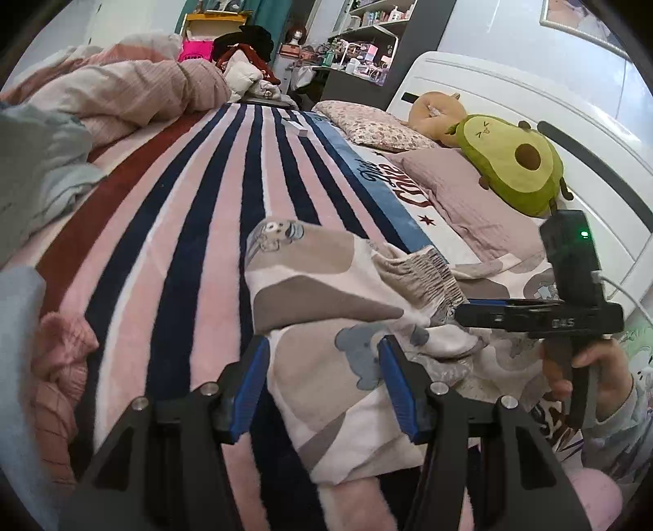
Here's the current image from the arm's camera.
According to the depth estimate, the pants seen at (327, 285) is 17.6 cm from the camera.
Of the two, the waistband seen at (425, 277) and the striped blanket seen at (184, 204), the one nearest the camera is the waistband.
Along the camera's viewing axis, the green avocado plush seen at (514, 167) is 47.6 cm out.
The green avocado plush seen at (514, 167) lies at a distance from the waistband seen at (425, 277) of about 57.1 cm.
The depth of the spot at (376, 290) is 19.1 cm.
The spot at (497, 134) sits 50.0 cm from the camera.
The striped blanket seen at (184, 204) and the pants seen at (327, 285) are 22.6 cm apart.
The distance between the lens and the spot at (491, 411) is 6.3 cm.
